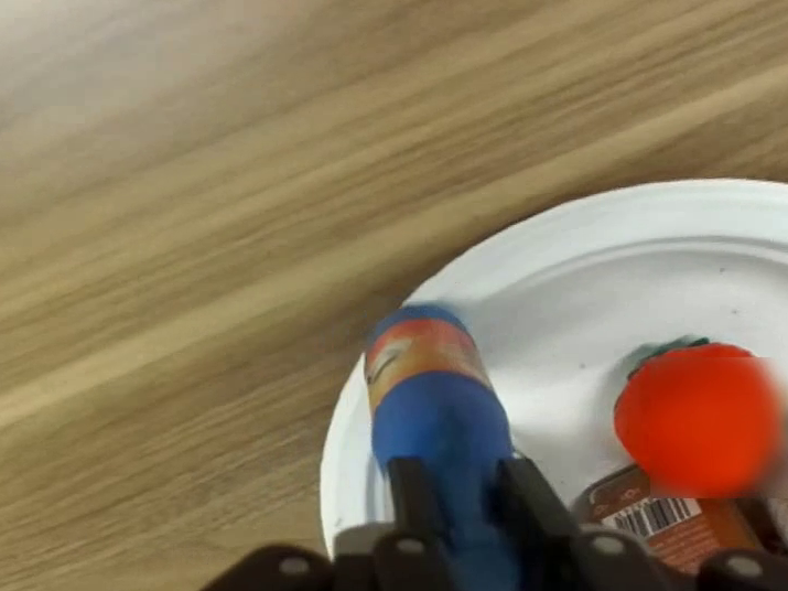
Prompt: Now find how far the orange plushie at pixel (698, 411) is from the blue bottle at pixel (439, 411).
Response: 9.1 centimetres.

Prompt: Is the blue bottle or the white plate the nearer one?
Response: The blue bottle.

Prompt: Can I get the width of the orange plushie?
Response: 4.3 centimetres.

